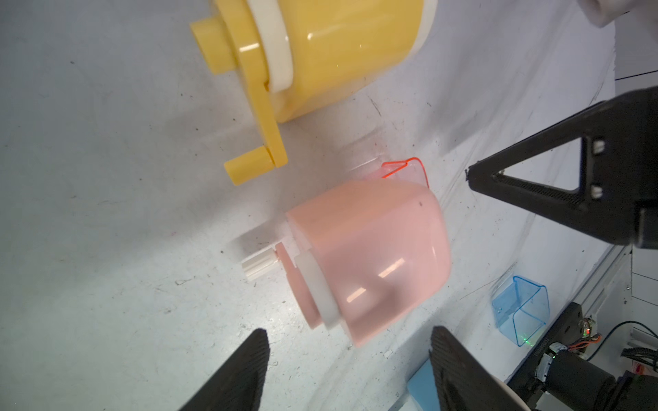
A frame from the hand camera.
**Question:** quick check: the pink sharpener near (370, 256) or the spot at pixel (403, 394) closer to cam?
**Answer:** pink sharpener near (370, 256)

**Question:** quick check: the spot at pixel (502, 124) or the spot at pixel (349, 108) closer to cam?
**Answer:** spot at pixel (349, 108)

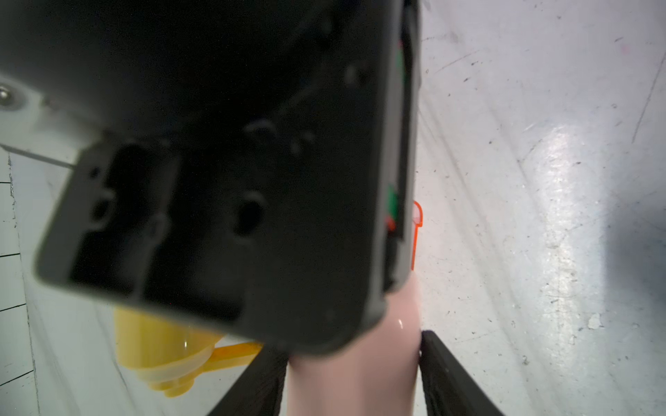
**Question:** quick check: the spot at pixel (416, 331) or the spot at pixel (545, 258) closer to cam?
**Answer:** spot at pixel (416, 331)

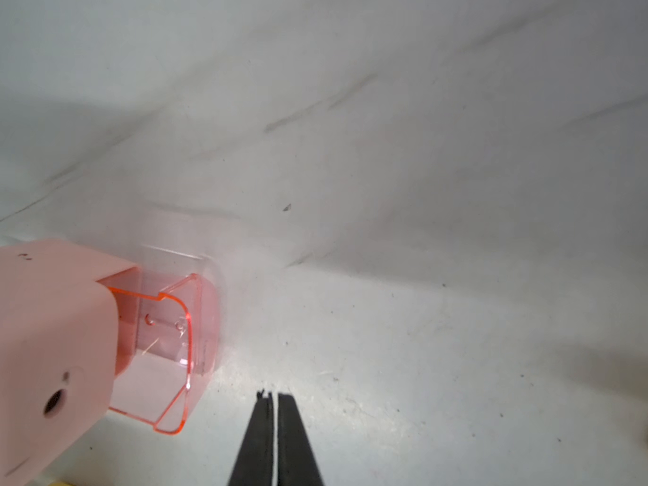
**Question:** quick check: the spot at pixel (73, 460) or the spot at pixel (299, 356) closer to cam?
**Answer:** spot at pixel (299, 356)

